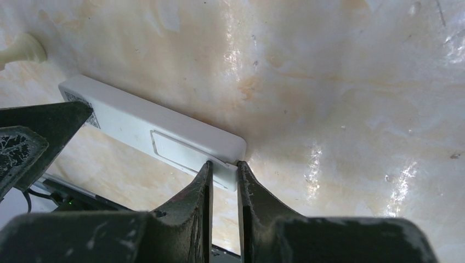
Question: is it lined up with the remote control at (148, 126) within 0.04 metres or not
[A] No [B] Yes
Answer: A

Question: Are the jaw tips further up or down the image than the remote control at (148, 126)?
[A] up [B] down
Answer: B

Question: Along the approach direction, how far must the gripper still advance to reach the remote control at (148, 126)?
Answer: 0.021 metres

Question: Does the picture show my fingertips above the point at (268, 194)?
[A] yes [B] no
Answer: A

